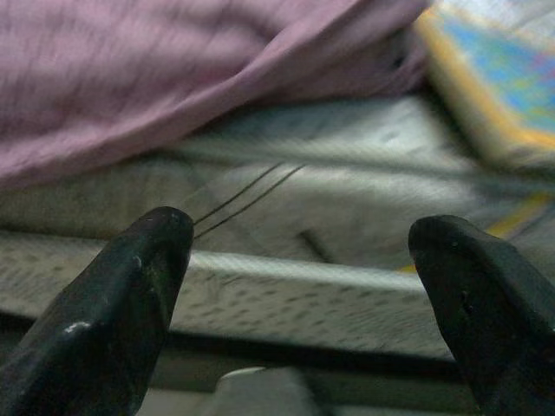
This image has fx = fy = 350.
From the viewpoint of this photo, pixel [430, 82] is 0.225 m away.
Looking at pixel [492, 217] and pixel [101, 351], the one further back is pixel [492, 217].
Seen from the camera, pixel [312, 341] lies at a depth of 0.279 m.
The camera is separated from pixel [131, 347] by 0.065 m.
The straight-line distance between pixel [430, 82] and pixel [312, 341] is 0.207 m.
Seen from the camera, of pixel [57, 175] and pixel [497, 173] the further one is pixel [497, 173].
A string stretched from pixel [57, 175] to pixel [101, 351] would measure 0.116 m.
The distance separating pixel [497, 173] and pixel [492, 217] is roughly 0.023 m.
